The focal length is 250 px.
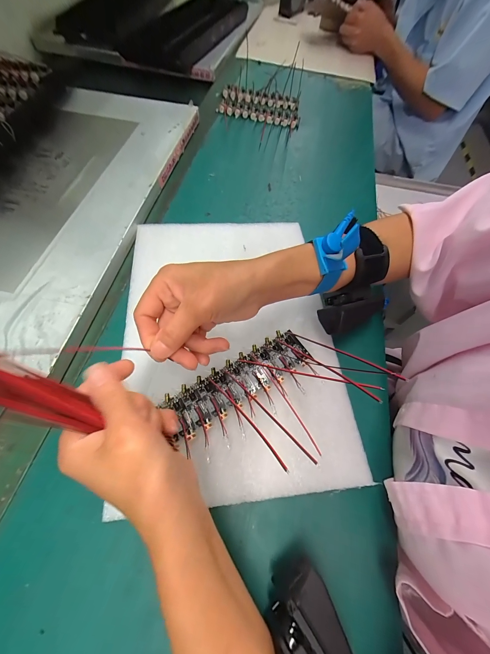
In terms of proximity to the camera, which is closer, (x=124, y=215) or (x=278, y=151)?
(x=124, y=215)

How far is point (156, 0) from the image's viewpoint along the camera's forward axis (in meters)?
0.699

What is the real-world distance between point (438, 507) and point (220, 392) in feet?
0.563

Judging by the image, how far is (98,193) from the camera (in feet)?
1.149

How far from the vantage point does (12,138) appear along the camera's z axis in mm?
381

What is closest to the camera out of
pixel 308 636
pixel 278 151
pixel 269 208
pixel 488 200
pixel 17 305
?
pixel 308 636

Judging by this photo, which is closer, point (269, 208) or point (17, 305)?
point (17, 305)

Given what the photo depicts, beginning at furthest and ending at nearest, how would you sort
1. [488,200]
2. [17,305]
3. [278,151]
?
[278,151] → [17,305] → [488,200]

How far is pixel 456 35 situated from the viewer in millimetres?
608

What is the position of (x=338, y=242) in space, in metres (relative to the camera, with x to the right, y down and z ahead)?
(0.074, -0.067, 0.200)

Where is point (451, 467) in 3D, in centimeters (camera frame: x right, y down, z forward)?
(14.2, 9.6, 17.4)

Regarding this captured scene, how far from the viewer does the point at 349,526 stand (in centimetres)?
21.2

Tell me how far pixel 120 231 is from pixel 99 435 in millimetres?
259

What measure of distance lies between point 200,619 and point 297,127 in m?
0.677

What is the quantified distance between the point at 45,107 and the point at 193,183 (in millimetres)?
275

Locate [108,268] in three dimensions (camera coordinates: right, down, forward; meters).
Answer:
(-0.156, -0.067, 0.289)

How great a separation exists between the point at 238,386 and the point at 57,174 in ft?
1.295

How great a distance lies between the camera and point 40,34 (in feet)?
1.894

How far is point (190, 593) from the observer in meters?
0.127

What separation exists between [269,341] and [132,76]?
2.337 feet

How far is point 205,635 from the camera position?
0.397 ft

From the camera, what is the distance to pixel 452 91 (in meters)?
0.690
